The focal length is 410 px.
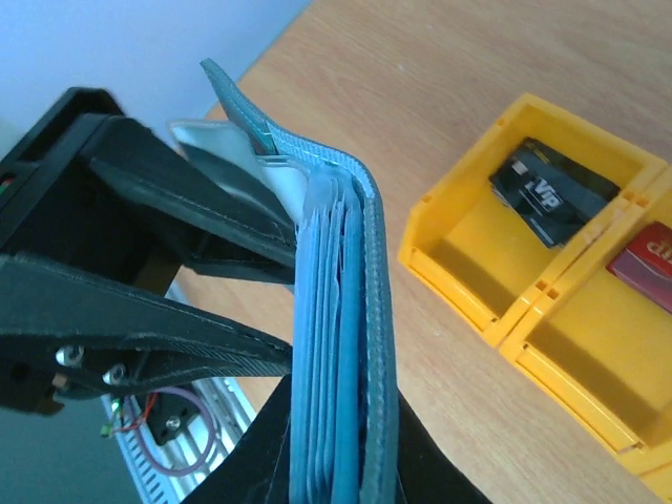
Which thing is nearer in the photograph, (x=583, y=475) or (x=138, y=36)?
(x=583, y=475)

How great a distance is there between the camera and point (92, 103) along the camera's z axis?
144 millimetres

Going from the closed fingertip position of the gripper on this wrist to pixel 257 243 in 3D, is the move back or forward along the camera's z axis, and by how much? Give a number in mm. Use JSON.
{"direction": "forward", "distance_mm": 24}

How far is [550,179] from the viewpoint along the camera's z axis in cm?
35.4

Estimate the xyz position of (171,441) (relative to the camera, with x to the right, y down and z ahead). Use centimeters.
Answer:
(-18.4, 22.0, 46.8)

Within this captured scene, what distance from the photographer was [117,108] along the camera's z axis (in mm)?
148

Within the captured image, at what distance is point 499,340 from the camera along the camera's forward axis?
1.084ft

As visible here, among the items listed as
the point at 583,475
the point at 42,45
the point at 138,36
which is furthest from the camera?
the point at 138,36

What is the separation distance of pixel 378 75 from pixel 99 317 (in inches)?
18.85

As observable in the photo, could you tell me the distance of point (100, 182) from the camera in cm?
12.7

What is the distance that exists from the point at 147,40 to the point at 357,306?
627mm

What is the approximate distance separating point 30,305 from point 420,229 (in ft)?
1.023

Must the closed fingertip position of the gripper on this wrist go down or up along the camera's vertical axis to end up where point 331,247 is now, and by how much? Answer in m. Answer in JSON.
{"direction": "up", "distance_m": 0.034}

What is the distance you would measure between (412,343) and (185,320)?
324 millimetres

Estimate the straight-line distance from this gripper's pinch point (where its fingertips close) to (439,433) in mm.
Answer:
315

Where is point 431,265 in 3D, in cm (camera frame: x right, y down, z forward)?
(8.7, 1.4, 36.9)

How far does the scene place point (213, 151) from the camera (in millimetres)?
130

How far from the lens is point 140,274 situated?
0.155 metres

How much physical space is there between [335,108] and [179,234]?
409 millimetres

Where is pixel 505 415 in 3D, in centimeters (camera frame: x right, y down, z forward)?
(14.7, 14.2, 34.9)

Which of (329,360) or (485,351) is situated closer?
(329,360)

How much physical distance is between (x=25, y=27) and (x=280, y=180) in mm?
551

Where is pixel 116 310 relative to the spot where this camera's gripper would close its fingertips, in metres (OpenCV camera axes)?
(-0.054, -0.019, 0.005)

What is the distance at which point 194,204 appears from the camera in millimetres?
118

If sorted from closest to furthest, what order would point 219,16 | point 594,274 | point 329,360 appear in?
point 329,360 → point 594,274 → point 219,16

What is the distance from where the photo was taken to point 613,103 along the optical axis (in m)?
0.386

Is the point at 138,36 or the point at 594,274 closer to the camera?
the point at 594,274
